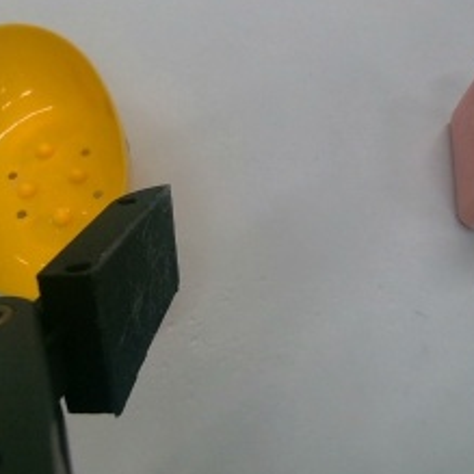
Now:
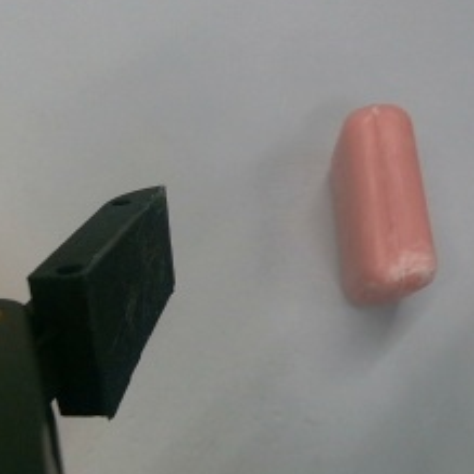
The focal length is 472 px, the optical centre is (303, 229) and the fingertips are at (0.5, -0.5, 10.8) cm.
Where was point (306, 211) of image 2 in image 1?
[424, 151]
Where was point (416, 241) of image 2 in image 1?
out of view
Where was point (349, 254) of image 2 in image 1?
out of view
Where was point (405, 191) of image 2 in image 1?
out of view
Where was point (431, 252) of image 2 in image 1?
out of view
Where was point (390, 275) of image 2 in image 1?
out of view
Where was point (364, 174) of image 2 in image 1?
out of view
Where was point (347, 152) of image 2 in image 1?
out of view
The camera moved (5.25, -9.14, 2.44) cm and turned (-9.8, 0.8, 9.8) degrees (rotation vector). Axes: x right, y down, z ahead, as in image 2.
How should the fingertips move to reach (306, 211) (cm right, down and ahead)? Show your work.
In image 1: (424, 151)
Lens distortion: small
Without the rotation = (424, 151) rotated by (9.8, -0.8, -9.8) degrees = (400, 45)
Parallax in y = 45 - 211 = -166 px
Pixels from centre = 45 - 229 = -184 px
Depth = (focal length * move down - pixels from centre * move ahead) / parallax = (472 * (-9.14) - (-184) * 2.44) / (-166) = (-4314.08 - (-448.96)) / (-166) = -3865.12 / (-166) = 23.3 cm
Right of the camera = (x - centre x) * depth / focal length = (306 - 303) * 23.3 / 472 = 0.1 cm
Down from the camera = (y - centre y) * depth / focal length = (211 - 229) * 23.3 / 472 = -0.9 cm
Offset = (right, down, depth) - fingertips = (0.1, -0.9, 23.3) - (0.5, -0.5, 10.8) = (-0.4, -0.4, 12.5) cm
If I closed now, would that point be between the fingertips? no
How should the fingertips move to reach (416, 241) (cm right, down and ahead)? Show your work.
In image 1: out of view, so can't triangulate
Depth ≈ 17.4 cm
Right of the camera = (x - centre x) * depth / focal length = (416 - 303) * 17.4 / 472 = 4.2 cm
Down from the camera = (y - centre y) * depth / focal length = (241 - 229) * 17.4 / 472 = 0.4 cm
Offset = (right, down, depth) - fingertips = (4.2, 0.4, 17.4) - (0.5, -0.5, 10.8) = (3.7, 0.9, 6.6) cm
If I closed now, would that point be between the fingertips? no
